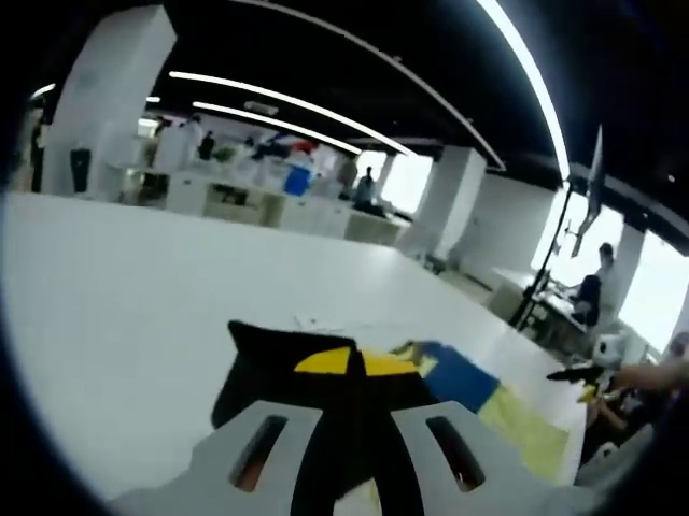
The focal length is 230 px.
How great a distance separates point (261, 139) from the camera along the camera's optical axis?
5.43 meters

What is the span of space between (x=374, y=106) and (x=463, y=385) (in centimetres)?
466.7

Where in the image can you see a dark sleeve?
(269, 371)

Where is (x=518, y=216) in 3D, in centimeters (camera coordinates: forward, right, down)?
(364.7, 327.9, -71.1)

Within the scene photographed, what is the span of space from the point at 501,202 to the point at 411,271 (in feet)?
14.06

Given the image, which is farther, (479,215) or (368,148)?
(368,148)

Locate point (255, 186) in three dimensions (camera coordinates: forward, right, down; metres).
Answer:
(1.971, -0.928, -0.626)

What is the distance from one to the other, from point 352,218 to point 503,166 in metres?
3.62

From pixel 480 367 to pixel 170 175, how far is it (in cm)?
232.4

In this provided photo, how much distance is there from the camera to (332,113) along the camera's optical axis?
4398 mm

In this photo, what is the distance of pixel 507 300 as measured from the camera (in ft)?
5.99

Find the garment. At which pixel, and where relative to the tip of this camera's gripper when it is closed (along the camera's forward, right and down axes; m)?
(463, 376), offset (0.227, 0.212, 0.186)

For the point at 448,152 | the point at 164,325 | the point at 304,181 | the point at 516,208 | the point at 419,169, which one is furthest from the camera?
the point at 419,169

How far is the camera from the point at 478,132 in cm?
313.1

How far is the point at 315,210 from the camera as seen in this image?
2.32 meters

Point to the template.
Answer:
[529, 425]

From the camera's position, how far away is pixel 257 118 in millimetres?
5124

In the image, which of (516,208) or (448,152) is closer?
(516,208)

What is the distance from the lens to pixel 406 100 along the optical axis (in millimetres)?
3147

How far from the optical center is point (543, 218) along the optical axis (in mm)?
3233
